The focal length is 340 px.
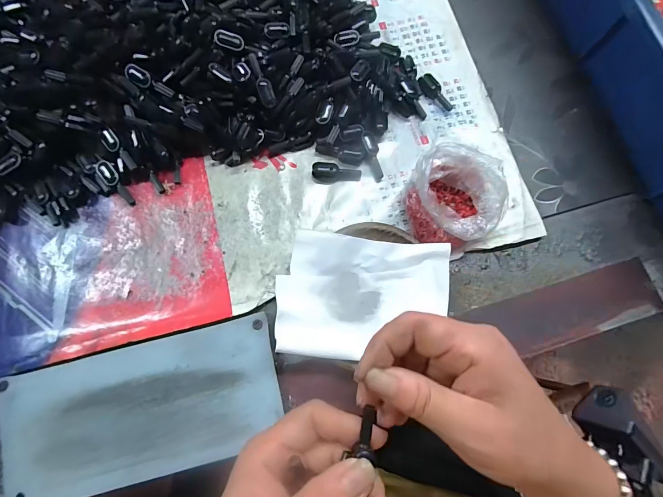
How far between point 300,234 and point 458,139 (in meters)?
0.181

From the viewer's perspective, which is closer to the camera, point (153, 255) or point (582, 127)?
point (153, 255)

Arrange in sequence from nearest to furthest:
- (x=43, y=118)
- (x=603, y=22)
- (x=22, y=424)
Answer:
(x=22, y=424) → (x=43, y=118) → (x=603, y=22)

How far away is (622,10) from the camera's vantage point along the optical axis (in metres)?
0.282

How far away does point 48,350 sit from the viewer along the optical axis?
0.263 m

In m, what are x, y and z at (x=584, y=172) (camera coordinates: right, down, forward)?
(0.238, -0.071, 0.322)

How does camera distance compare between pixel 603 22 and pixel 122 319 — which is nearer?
pixel 122 319

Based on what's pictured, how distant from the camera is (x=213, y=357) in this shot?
0.262m

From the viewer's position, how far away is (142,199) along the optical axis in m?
0.298

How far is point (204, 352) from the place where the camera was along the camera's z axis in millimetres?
263

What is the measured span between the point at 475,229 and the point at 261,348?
0.192 m

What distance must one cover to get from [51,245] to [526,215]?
0.406m

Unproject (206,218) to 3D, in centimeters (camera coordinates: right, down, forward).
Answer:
(-10.7, -2.6, 29.6)

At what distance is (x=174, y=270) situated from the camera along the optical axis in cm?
28.3

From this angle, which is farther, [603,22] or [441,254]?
[603,22]

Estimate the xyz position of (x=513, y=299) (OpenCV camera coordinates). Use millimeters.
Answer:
(153, 43, 288)

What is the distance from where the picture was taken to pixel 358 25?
32.2cm

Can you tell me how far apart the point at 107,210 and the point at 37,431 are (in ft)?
0.566

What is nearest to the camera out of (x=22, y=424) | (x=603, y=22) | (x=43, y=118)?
(x=22, y=424)

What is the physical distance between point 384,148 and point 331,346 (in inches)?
7.27

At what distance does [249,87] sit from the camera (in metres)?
0.279

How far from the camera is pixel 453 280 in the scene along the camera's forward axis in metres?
0.291

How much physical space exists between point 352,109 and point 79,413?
1.070 feet
